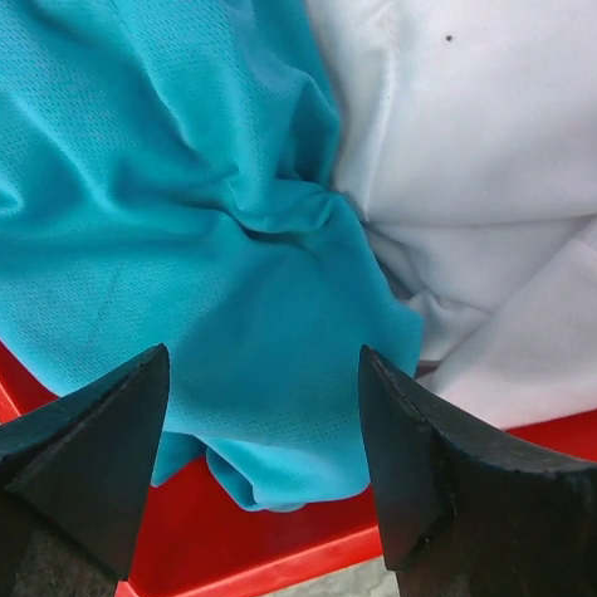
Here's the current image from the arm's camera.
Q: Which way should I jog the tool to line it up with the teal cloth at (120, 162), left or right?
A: Left.
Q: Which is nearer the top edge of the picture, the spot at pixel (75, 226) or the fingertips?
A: The spot at pixel (75, 226).
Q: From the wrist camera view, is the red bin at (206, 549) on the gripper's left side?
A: Yep.
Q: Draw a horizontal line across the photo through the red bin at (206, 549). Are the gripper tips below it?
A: Nope.
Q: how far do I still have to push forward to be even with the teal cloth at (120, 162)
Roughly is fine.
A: About 2 inches.
